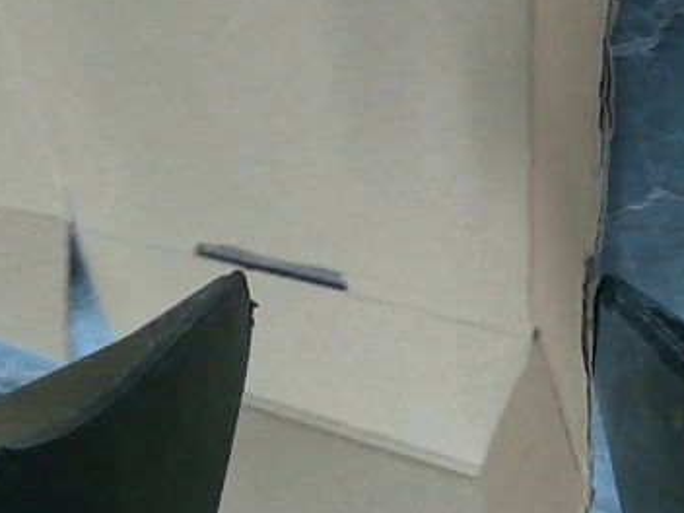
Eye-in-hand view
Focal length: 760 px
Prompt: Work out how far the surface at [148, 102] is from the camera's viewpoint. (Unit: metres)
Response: 0.242 metres

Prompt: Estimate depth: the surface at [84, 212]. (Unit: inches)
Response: 11.4 inches

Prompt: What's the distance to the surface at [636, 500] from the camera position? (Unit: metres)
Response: 0.114 metres

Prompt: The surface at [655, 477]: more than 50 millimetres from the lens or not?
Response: yes

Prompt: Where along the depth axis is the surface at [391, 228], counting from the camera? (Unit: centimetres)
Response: 21.7 centimetres

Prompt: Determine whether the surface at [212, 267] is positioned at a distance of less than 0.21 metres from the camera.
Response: no

